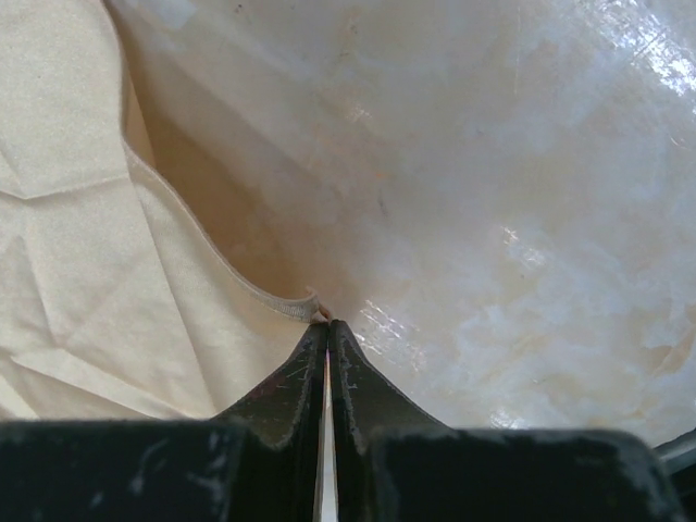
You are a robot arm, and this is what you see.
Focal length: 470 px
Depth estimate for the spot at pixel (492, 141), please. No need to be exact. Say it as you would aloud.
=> Fifteen centimetres.
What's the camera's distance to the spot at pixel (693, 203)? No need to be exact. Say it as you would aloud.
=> Fourteen centimetres.
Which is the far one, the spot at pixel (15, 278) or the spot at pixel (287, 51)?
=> The spot at pixel (15, 278).
